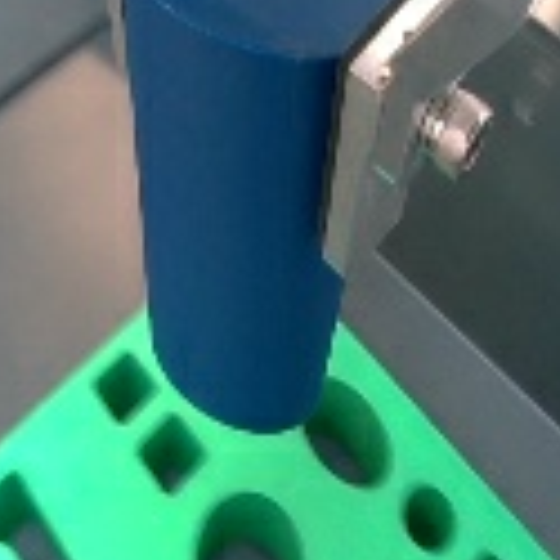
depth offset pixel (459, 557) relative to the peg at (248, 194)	221 millimetres
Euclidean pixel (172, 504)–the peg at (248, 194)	242 millimetres
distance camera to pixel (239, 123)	121 millimetres
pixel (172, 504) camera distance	348 millimetres
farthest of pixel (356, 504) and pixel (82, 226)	pixel (82, 226)
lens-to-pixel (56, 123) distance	523 millimetres
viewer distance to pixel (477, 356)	466 millimetres
